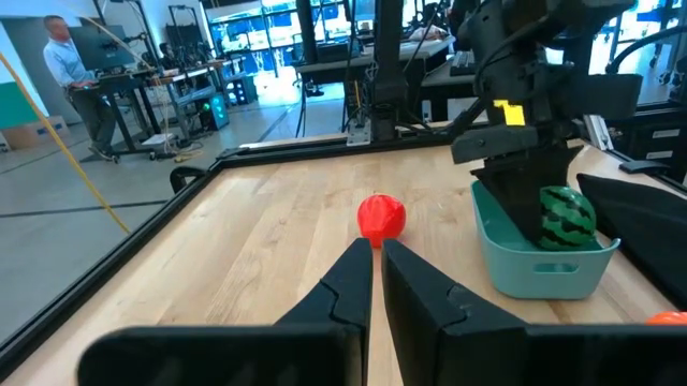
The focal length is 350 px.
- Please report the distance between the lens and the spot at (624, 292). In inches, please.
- Close to 12.0in.
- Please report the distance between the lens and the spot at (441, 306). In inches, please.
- Close to 2.5in.
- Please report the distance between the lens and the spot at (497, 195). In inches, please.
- Close to 12.1in.
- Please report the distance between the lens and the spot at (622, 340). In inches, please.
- Close to 1.4in.
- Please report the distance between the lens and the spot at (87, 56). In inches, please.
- Close to 148.0in.
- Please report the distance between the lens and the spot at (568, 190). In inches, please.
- Close to 11.9in.
